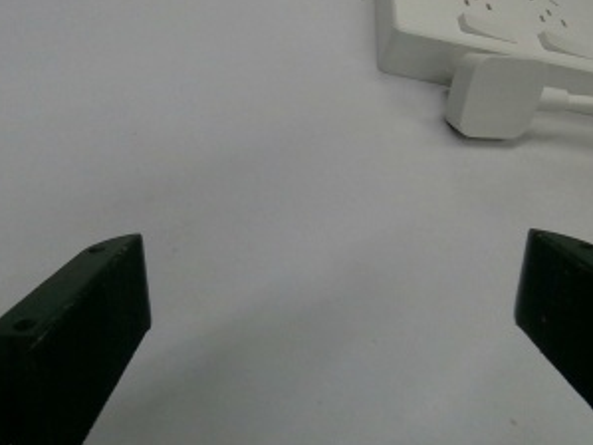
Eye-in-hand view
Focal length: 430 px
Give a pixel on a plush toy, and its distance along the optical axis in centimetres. I'd need a view that shows the plush toy, and this one doesn't.
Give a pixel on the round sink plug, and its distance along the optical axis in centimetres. I don't see a round sink plug.
Find a plug. Give the pixel, then the depth in centimetres. <494, 98>, 19.2 centimetres
Give a pixel on the strip, and its distance along the optical axis in centimetres. <550, 38>, 22.5 centimetres
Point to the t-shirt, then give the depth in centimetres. I can't see the t-shirt here.
